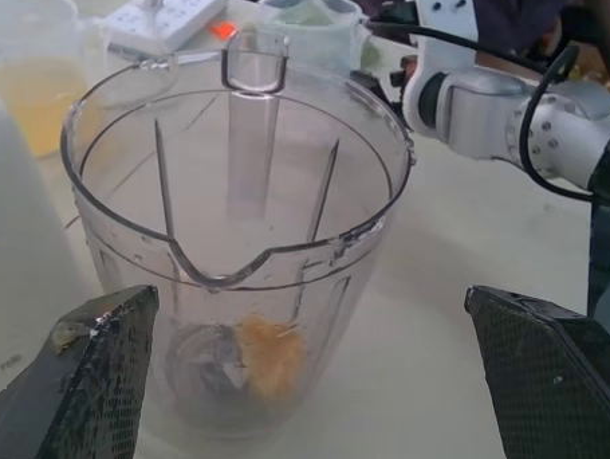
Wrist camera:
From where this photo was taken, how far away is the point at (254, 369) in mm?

223

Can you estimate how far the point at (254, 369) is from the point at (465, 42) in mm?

288

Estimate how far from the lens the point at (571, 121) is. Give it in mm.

332

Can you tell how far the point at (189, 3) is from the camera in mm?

650

